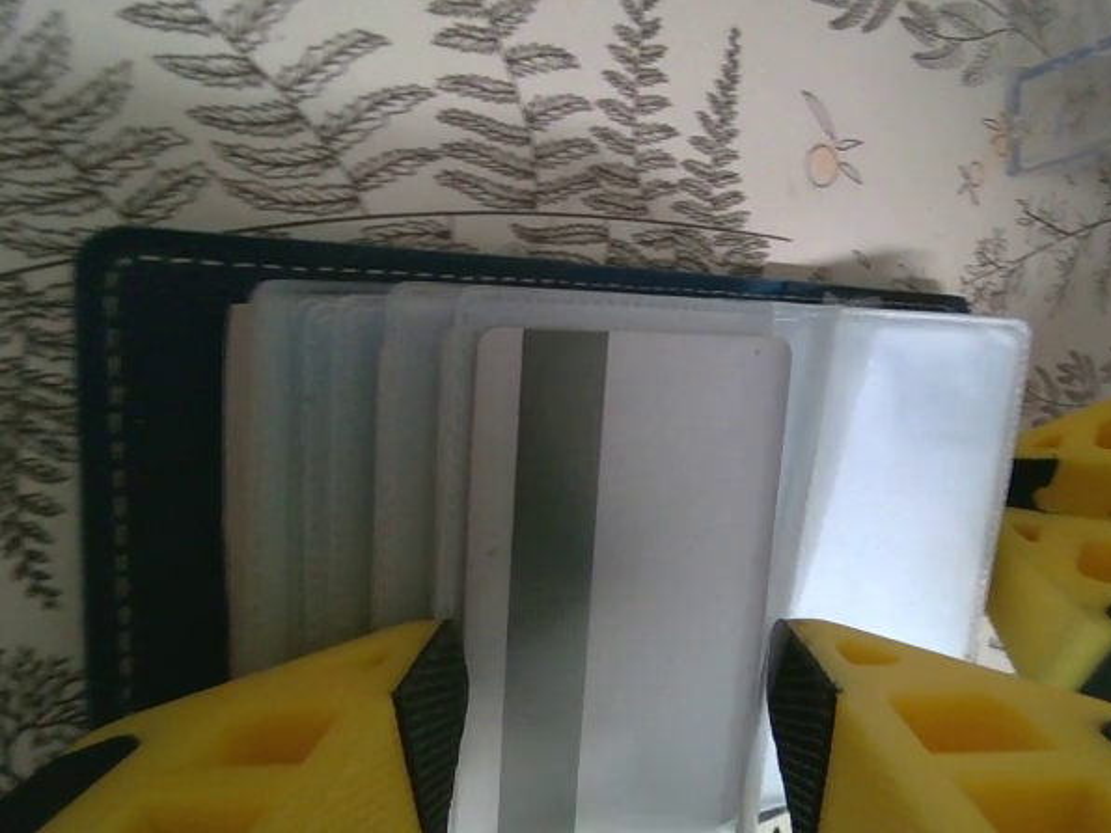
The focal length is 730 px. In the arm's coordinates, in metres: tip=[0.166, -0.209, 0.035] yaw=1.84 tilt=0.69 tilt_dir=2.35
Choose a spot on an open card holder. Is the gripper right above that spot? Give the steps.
Open card holder: pixel (159, 479)
Where the gripper would land: (585, 631)
Error right in the picture ≈ -0.047 m
Error up in the picture ≈ 0.025 m
Picture right, in the arm's axes = (cos(yaw), sin(yaw)) = (cos(1.84), sin(1.84)) = (-0.266, 0.964)
Picture up, in the arm's axes = (-sin(yaw), cos(yaw)) = (-0.964, -0.266)
Move = error right · picture right + error up · picture up = -0.047 · (-0.266, 0.964) + 0.025 · (-0.964, -0.266) = (-0.012, -0.052) m
Target = tip + move = (0.166, -0.209) + (-0.012, -0.052) = (0.154, -0.261) m
Distance to move = √((-0.012)² + (-0.052)²) = 0.053 m
Lined up (within 0.02 m)? 0.053 ≥ 0.02, so no
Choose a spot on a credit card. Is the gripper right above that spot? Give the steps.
Credit card: pixel (634, 535)
Where the gripper would land: (585, 631)
Error right in the picture ≈ 0.008 m
Error up in the picture ≈ 0.012 m
Picture right, in the arm's axes = (cos(yaw), sin(yaw)) = (cos(1.84), sin(1.84)) = (-0.266, 0.964)
Picture up, in the arm's axes = (-sin(yaw), cos(yaw)) = (-0.964, -0.266)
Move = error right · picture right + error up · picture up = 0.008 · (-0.266, 0.964) + 0.012 · (-0.964, -0.266) = (-0.014, 0.005) m
Target = tip + move = (0.166, -0.209) + (-0.014, 0.005) = (0.152, -0.204) m
Distance to move = √((-0.014)² + 0.005²) = 0.015 m
Lined up (within 0.02 m)? 0.015 < 0.02, so yes
